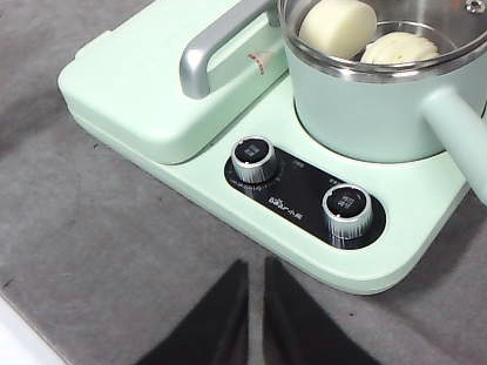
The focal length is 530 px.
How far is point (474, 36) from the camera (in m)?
0.377
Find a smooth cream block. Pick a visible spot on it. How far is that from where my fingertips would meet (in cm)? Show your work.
Where the fingertips would meet: pixel (257, 276), depth ≈ 12.3 cm
Smooth cream block: pixel (397, 46), depth ≈ 38.3 cm
Forward = object depth − fingertip depth = 38.3 − 12.3 = 26.0 cm
Right of the fingertips ≈ 10.3 cm
Down from the fingertips ≈ -10.5 cm
Total distance = √(forward² + right² + down²) = √(26.0² + 10.3² + (-10.5)²) = 29.9 cm
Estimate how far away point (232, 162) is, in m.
0.413
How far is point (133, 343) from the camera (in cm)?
39.1
